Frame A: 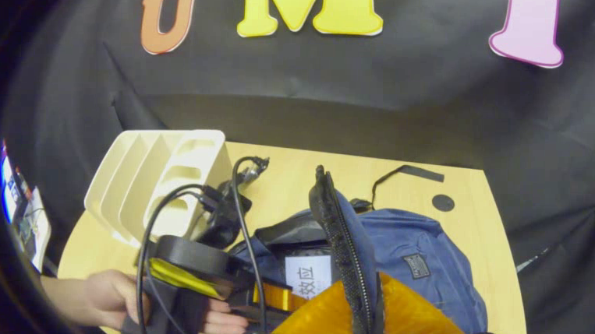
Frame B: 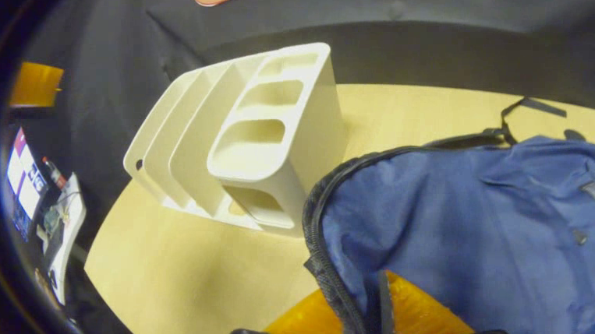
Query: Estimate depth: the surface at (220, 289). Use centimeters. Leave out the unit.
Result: 32.7
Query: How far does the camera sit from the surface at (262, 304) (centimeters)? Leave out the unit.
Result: 28.3
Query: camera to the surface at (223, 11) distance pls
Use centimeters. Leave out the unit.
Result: 63.3
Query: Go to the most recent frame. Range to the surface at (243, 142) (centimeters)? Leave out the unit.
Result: 31.3
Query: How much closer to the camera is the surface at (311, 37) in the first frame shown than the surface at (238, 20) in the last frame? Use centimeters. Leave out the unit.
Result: 11.8
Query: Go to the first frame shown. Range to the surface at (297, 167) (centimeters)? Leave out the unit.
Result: 68.5
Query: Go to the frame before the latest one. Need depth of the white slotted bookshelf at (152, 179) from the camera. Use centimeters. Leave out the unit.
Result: 53.4
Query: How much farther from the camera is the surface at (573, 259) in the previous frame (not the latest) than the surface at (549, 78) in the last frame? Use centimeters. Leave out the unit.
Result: 6.9
